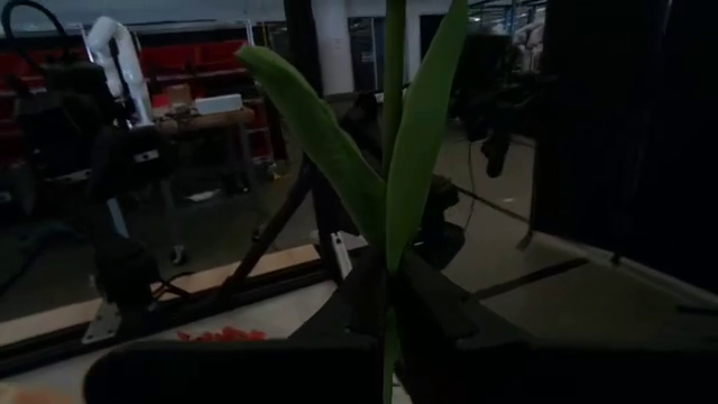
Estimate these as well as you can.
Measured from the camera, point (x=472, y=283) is 2.10 m away.
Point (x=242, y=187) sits 3.13 m from the camera.
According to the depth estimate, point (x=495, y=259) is 2.31 m from the camera.
